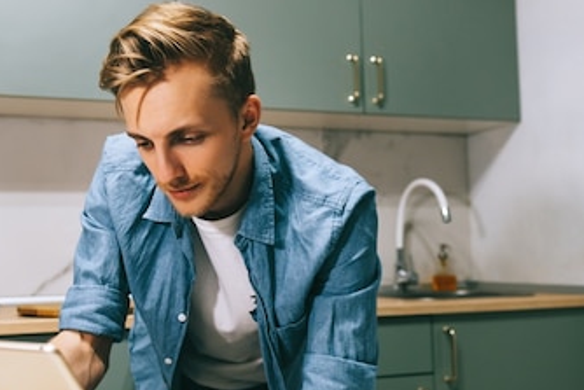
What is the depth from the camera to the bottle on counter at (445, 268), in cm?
287.7
